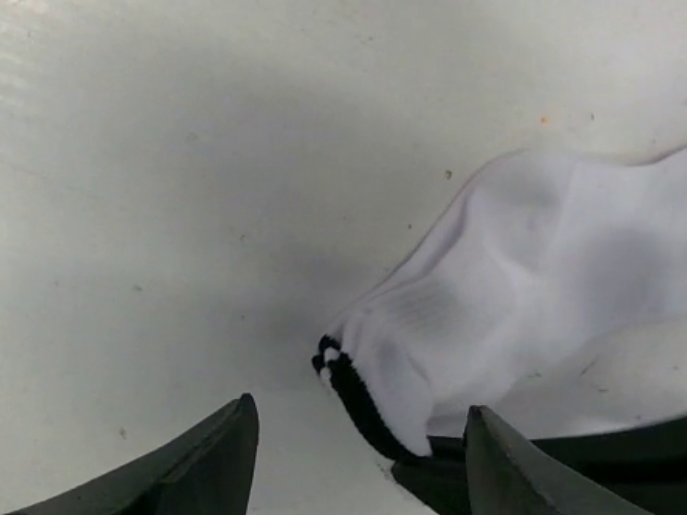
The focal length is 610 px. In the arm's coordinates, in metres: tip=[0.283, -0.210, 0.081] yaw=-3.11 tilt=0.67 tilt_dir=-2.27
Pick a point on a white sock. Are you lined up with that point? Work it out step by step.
White sock: at (560, 248)
Going straight down, the gripper lands at: (271, 321)
Error right in the image ≈ 0.122 m
Error up in the image ≈ 0.014 m
Image right, in the arm's axes = (cos(yaw), sin(yaw)) = (cos(-3.11), sin(-3.11)) = (-1.000, -0.032)
Image up, in the arm's axes = (-sin(yaw), cos(yaw)) = (0.032, -1.000)
Move = error right × image right + error up × image up = 0.122 × (-1.000, -0.032) + 0.014 × (0.032, -1.000) = (-0.122, -0.018) m
New position = tip + move = (0.283, -0.210) + (-0.122, -0.018) = (0.161, -0.228) m
Distance to move = √((-0.122)² + (-0.018)²) = 0.123 m
Lined up (within 0.02 m)? 0.123 ≥ 0.02, so no
